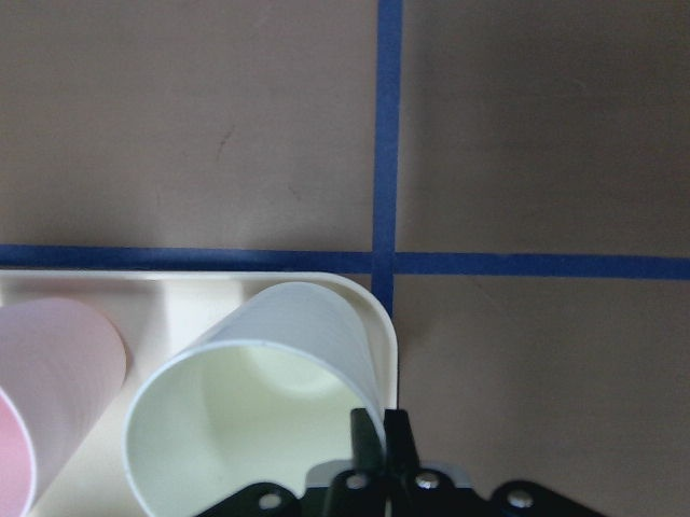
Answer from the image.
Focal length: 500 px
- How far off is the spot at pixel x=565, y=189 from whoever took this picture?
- 0.212 metres
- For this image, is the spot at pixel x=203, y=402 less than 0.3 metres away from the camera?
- Yes
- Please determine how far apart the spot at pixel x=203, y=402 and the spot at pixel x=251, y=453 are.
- 0.028 metres
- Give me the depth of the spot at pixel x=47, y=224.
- 0.224 metres
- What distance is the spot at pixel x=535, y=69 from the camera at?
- 0.203 metres
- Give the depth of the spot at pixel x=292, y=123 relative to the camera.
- 0.211 metres
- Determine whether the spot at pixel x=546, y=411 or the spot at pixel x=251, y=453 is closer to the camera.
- The spot at pixel x=251, y=453
